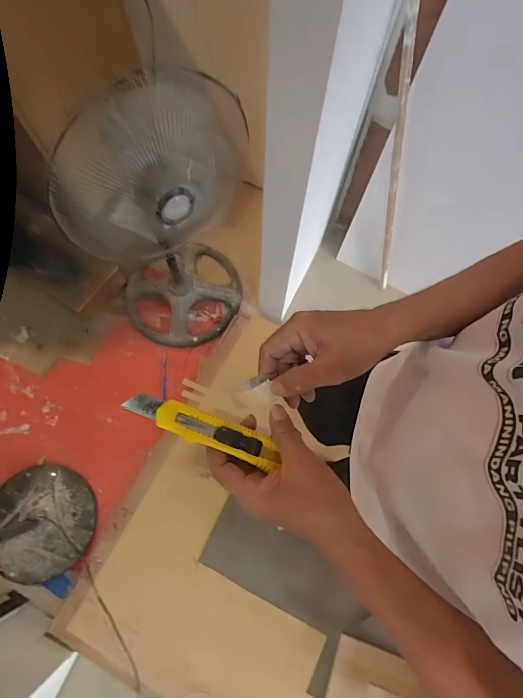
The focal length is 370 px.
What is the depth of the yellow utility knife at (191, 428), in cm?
32.3
